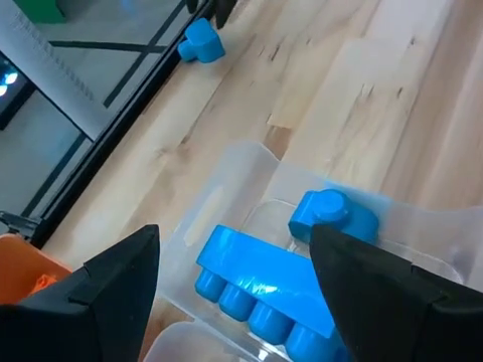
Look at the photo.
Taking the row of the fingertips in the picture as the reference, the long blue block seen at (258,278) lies below it.
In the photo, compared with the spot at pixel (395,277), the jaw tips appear higher.
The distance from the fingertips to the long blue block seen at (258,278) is 12.5 cm.
